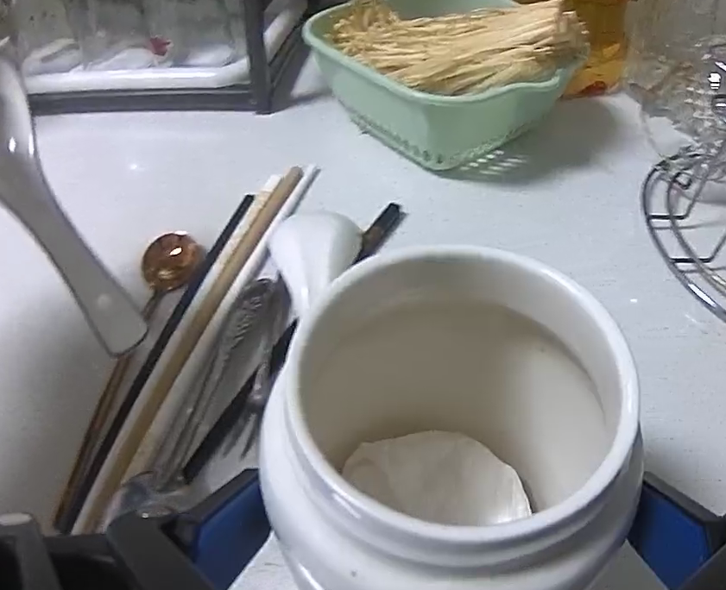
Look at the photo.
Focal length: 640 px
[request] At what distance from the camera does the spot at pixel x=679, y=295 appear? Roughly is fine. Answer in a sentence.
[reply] It's about 12 in away.
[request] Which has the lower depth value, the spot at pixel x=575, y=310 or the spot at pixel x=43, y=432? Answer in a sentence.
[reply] That's the spot at pixel x=575, y=310.
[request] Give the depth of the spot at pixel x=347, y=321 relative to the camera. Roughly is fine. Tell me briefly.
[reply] About 5 in.
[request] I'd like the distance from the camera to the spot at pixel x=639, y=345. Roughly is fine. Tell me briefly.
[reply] 11 in, roughly.
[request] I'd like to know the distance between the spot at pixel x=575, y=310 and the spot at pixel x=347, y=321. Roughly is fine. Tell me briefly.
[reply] Close to 2 in.
